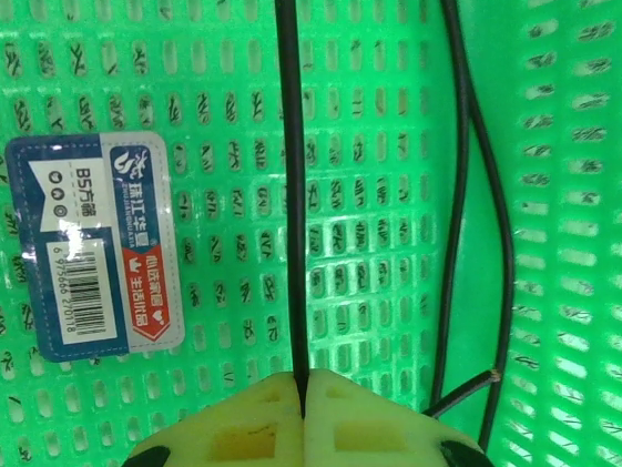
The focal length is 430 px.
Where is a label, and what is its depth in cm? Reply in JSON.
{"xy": [91, 196], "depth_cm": 10.0}
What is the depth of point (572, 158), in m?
0.101
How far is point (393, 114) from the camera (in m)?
0.114
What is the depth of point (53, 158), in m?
0.097
